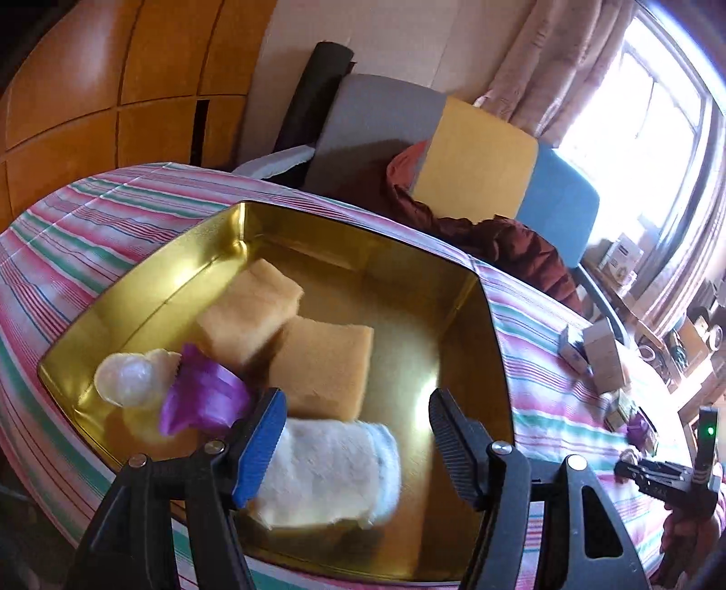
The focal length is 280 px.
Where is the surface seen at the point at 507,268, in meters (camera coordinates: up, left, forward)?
(0.118, -0.372, 0.610)

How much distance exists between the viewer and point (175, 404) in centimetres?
11.3

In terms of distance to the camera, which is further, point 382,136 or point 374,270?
point 382,136

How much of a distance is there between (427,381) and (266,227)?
9.31 inches

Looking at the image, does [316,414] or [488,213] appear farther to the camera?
[488,213]

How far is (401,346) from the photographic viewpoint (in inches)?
9.59

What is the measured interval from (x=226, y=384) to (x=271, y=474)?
5.6 centimetres

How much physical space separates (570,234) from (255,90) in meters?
1.520

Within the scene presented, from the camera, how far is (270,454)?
90mm

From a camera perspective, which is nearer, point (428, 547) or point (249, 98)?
point (428, 547)

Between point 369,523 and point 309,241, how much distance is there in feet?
0.885

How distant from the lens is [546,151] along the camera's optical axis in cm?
72.1

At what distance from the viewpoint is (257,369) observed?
6.19 inches

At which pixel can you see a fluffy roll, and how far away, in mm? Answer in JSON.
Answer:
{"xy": [331, 472], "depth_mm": 107}

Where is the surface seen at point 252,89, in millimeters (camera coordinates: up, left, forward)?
(1083, 499, 928)

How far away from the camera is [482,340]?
0.712ft

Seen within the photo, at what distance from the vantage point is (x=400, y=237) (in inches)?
16.26

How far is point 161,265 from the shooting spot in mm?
184
